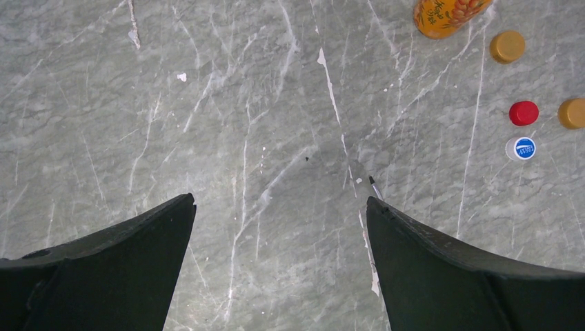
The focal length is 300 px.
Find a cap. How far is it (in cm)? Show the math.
Pixel: (523, 113)
Opposite edges: (521, 102), (526, 125)
Apparent size = sqrt((526 - 521)^2 + (125 - 102)^2) = 24 px
True size: about 3.0 cm
Distance from the camera = focal length * true size / apparent size = 300 * 3.0 / 24 = 37.5 cm
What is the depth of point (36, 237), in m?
0.368
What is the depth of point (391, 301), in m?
0.116
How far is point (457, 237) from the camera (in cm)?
38.8
